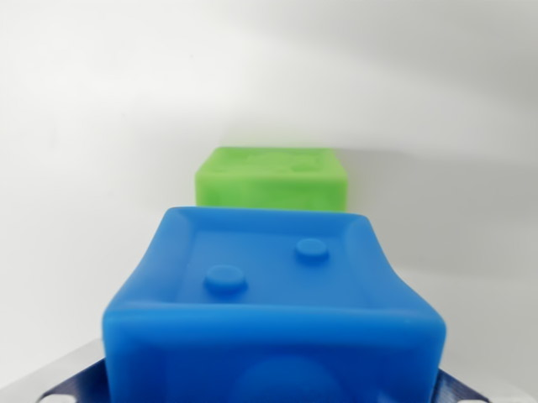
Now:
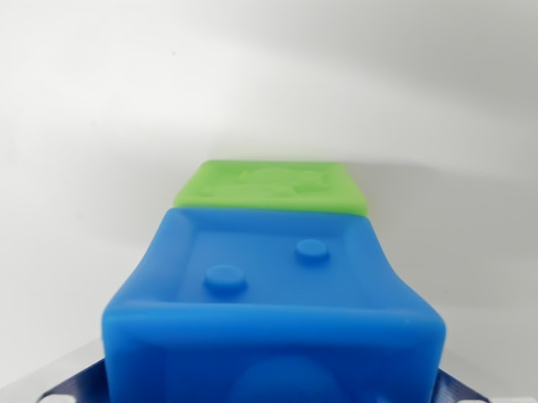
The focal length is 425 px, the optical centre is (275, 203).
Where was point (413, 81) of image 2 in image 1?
[391, 80]
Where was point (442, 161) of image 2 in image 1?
[417, 148]
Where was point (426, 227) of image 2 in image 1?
[404, 204]
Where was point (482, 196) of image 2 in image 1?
[451, 177]
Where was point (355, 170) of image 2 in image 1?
[343, 155]
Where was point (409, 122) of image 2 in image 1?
[389, 114]
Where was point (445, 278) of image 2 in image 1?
[420, 248]
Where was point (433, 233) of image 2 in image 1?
[410, 210]
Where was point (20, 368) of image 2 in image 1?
[54, 328]
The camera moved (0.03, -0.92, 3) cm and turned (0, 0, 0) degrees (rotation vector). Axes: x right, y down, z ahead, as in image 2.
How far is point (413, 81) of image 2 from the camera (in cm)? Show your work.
Match in image 1: (391, 80)
Lens distortion: small
With the camera's turn undone = (391, 80) rotated by (0, 0, 0) degrees = (391, 80)
Disparity in x = 391 − 413 = -22 px
Pixels from centre = 391 − 275 = 116 px
Depth = (focal length × move right − pixels from centre × move ahead) / disparity = (425 × 0.03 − 116 × 3) / (-22) = (12.75 − 348) / (-22) = -335.25 / (-22) = 15.2 cm
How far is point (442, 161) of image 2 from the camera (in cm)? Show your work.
Match in image 1: (417, 148)
Lens distortion: small
With the camera's turn undone = (417, 148) rotated by (0, 0, 0) degrees = (417, 148)
Disparity in x = 417 − 442 = -25 px
Pixels from centre = 417 − 275 = 142 px
Depth = (focal length × move right − pixels from centre × move ahead) / disparity = (425 × 0.03 − 142 × 3) / (-25) = (12.75 − 426) / (-25) = -413.25 / (-25) = 16.5 cm
